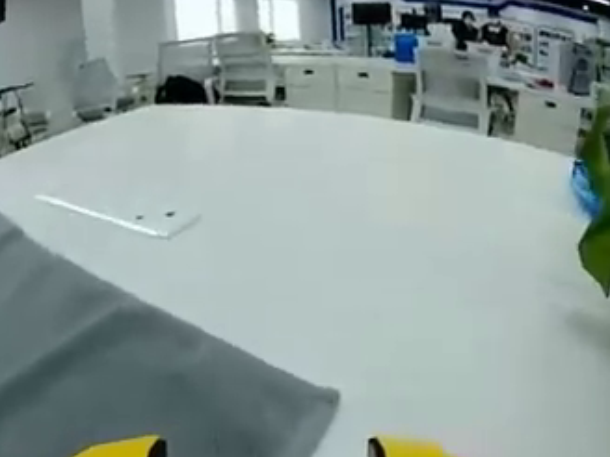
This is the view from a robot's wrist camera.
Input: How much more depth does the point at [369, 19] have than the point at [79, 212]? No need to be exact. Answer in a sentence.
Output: I'd say 4.6 m.
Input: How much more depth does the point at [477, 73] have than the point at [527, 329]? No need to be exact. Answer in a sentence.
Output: I'd say 1.9 m.
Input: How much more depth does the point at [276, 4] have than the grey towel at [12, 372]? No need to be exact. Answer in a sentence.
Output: I'd say 5.9 m.
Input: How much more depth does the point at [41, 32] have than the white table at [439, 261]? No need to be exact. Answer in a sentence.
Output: I'd say 3.2 m.
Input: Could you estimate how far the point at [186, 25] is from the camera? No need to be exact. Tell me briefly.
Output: Looks like 5.1 m.
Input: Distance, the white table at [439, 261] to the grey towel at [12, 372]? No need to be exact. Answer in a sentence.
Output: It's about 0.3 m.
